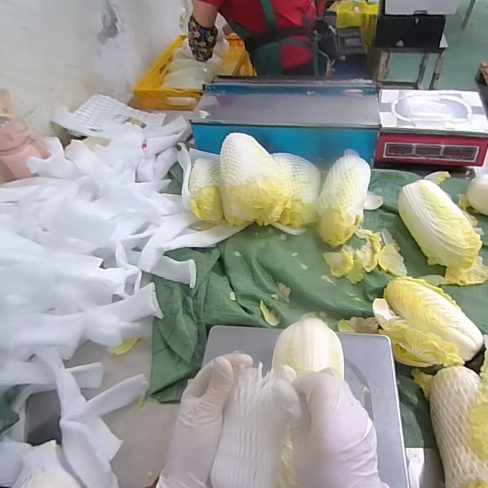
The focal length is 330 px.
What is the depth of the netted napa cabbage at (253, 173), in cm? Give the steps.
Edges: (244, 133), (244, 224)
Real size ≈ 21.3 cm
Size in pixels = 224 − 133 = 91 px
Depth = focal length × real size / size in pixels = 330 × 21.3 / 91 = 77.2 cm
